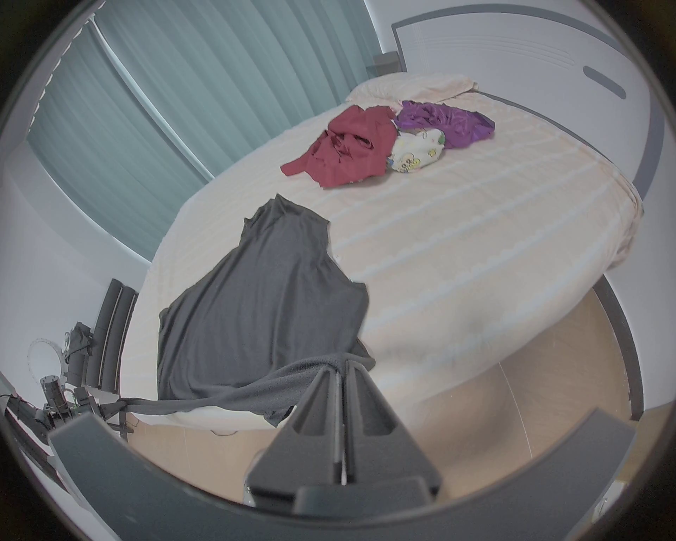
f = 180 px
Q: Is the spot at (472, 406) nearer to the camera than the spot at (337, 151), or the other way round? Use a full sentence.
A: When the spot at (337, 151) and the spot at (472, 406) are compared by distance to the camera, the closer is the spot at (472, 406).
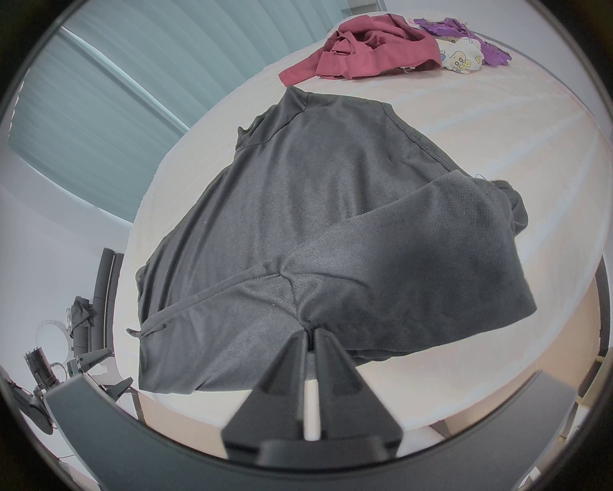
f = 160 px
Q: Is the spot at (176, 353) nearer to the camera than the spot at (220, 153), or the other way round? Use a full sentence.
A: When the spot at (220, 153) and the spot at (176, 353) are compared by distance to the camera, the closer is the spot at (176, 353).
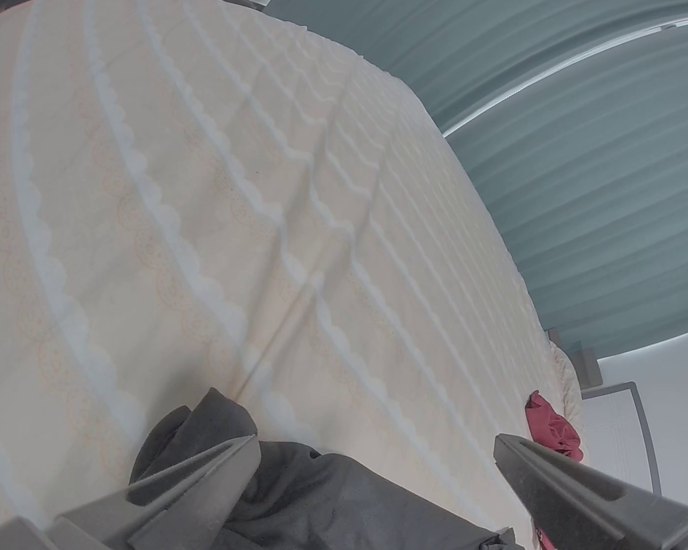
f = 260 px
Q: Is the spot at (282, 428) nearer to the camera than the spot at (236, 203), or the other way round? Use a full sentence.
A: When the spot at (236, 203) and the spot at (282, 428) are compared by distance to the camera, the closer is the spot at (282, 428).
